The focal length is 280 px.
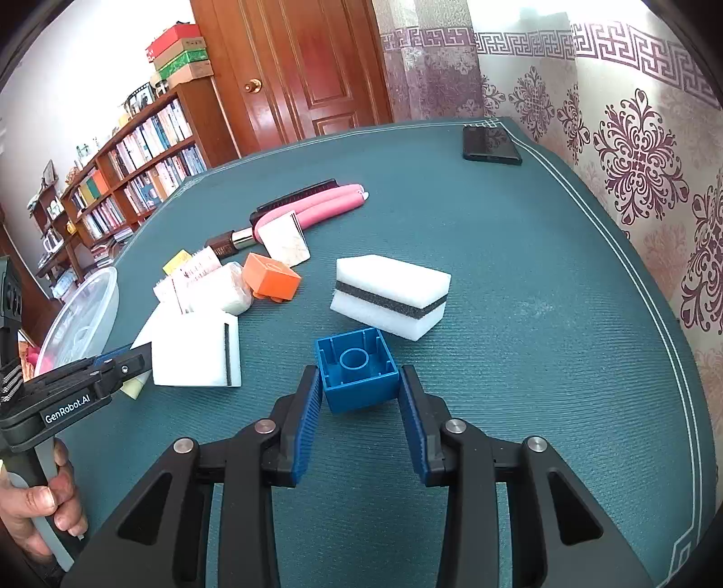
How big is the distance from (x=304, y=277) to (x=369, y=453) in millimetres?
139

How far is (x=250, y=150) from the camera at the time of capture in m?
1.136

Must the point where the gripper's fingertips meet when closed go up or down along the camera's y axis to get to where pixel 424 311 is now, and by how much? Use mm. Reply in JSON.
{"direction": "up", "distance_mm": 32}

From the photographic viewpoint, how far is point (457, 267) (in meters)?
0.184

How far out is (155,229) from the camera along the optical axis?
0.410 meters

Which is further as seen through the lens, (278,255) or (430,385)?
(278,255)

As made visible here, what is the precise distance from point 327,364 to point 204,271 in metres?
0.176

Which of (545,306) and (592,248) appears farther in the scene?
(592,248)

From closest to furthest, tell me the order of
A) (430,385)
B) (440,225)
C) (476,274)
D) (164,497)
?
(164,497), (430,385), (476,274), (440,225)

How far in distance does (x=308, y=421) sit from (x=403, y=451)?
58mm

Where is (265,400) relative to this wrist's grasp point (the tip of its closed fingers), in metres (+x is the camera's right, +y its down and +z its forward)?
(-0.054, 0.021, 0.020)

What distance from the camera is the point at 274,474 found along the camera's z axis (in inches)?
2.44

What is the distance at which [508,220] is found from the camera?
0.207 metres

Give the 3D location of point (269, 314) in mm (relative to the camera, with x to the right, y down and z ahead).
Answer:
(-63, 9, 195)

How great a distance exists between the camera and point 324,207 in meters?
0.249

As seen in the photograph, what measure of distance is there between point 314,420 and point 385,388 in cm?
3.4

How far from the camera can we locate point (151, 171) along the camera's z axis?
104.8cm

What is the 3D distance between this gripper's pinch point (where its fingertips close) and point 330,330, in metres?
0.051

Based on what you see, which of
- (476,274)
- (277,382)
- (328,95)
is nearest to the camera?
(277,382)

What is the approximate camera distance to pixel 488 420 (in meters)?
0.115

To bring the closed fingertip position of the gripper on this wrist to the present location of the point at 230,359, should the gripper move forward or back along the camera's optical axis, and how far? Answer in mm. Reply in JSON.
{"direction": "forward", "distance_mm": 23}

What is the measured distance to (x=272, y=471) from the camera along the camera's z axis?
0.062m

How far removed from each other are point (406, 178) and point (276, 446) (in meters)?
0.293

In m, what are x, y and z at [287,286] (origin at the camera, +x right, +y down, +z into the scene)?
(-0.049, -0.011, 0.192)

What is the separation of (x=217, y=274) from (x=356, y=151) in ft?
1.013

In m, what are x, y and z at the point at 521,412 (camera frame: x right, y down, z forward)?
(0.081, 0.055, 0.112)

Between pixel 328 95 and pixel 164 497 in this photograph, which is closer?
pixel 164 497
